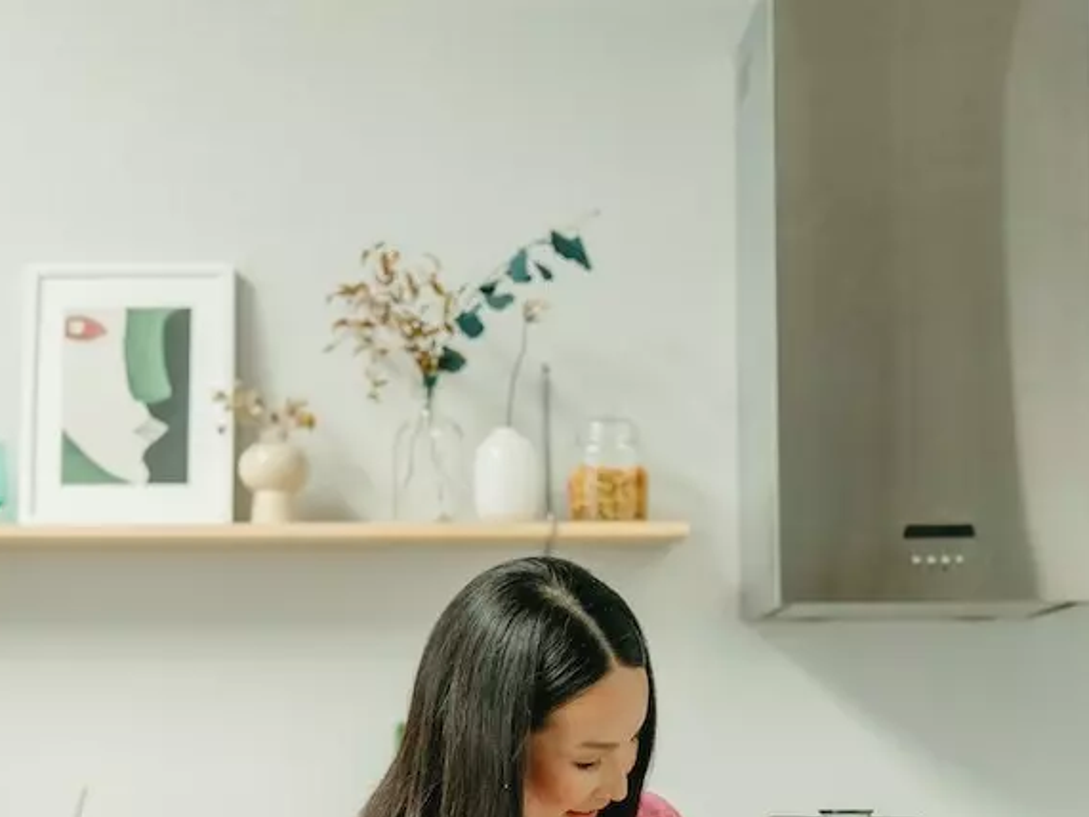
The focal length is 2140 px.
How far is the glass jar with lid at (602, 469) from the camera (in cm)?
342.0
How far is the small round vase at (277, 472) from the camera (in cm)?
344.7
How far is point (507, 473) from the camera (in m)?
3.420
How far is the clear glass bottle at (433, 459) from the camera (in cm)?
352.5
